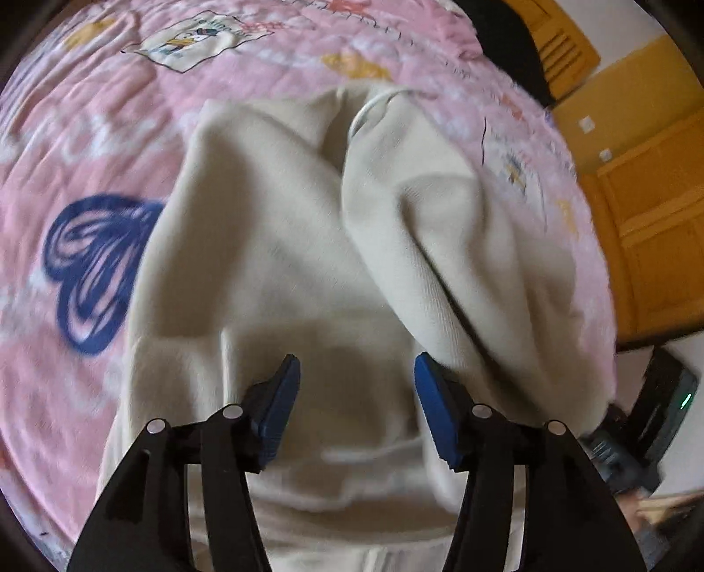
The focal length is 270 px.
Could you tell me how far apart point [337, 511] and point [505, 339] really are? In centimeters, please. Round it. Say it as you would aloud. Fourteen centimetres
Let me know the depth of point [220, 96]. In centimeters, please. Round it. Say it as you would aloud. Eighteen centimetres
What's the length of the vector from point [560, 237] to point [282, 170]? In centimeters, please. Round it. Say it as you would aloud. Fifty-two centimetres
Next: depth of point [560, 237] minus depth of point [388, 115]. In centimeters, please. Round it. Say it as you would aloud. Twenty-five centimetres
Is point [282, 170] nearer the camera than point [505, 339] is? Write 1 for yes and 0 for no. 0
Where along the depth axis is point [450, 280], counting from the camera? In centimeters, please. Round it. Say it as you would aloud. Twelve centimetres
